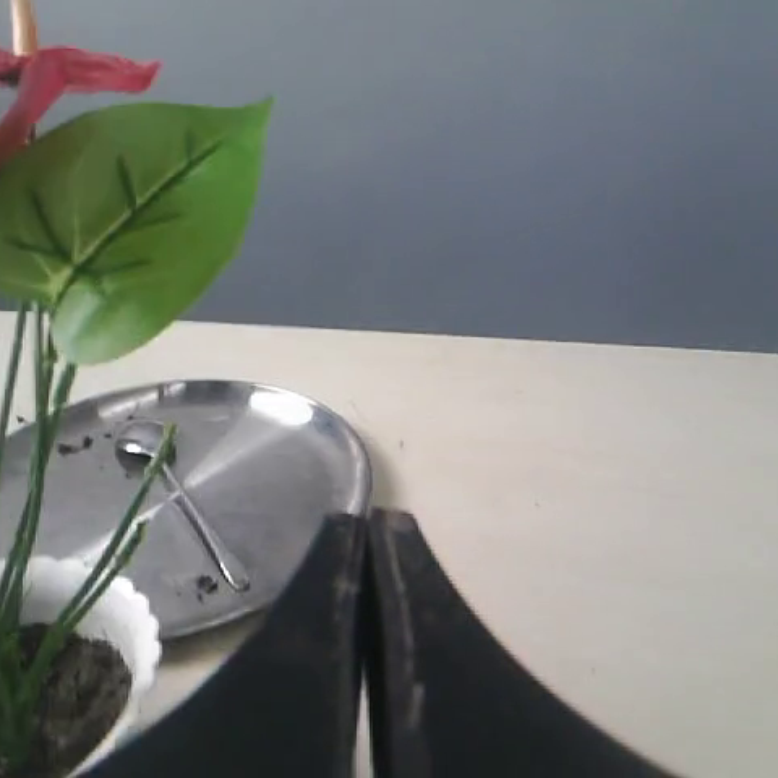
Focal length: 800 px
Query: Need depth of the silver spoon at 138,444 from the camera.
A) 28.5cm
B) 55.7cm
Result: B
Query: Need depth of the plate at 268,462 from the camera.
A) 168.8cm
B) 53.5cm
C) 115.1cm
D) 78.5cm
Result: B
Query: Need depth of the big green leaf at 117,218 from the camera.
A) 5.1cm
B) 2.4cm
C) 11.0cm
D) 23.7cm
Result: D
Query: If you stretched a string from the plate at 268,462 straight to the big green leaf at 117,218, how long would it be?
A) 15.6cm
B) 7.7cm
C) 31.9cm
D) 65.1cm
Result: C
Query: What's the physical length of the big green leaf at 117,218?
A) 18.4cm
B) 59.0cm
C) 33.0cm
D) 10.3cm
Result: D
